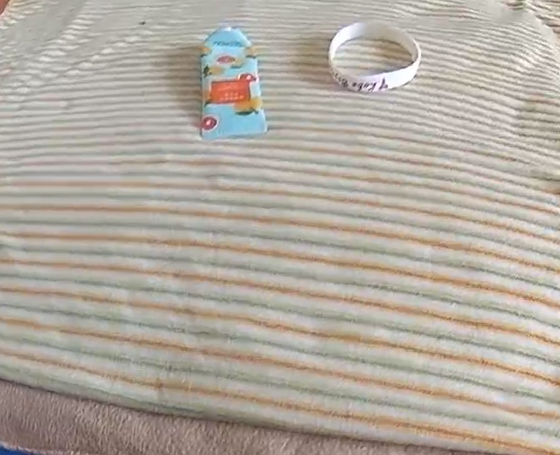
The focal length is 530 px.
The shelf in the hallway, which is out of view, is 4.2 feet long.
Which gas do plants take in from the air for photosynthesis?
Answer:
Carbon dioxide
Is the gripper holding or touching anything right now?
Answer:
No gripper is visible in the photo, and nothing in view is seen being held.
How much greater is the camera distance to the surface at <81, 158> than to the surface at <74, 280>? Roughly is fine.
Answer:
approximately 0.06 m
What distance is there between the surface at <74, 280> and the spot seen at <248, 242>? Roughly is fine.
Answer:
approximately 0.09 m
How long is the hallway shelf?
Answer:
The hallway shelf is 4.2 feet long.
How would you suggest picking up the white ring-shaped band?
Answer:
Pinch one side of its rim gently and lift it straight up so it doesn't get squashed or snag the cloth.
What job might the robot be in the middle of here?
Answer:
No action is clearly under way, but it may be about to pick up or move one of the small items on the striped cloth.
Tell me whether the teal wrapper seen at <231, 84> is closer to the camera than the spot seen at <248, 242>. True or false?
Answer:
false
